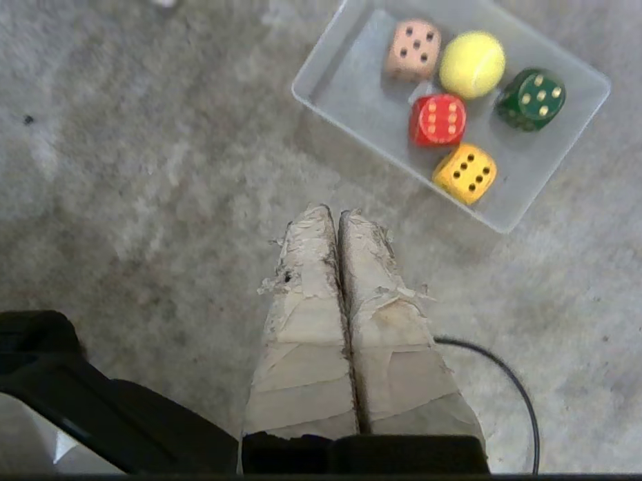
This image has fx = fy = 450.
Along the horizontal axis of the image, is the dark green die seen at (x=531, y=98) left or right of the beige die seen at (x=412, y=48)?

right

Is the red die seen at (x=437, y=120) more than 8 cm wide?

no

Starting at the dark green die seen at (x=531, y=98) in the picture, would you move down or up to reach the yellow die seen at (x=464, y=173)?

down

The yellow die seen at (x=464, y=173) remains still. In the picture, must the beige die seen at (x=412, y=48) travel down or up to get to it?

down

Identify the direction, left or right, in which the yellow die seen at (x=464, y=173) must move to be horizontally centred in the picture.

left

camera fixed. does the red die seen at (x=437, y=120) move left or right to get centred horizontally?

left

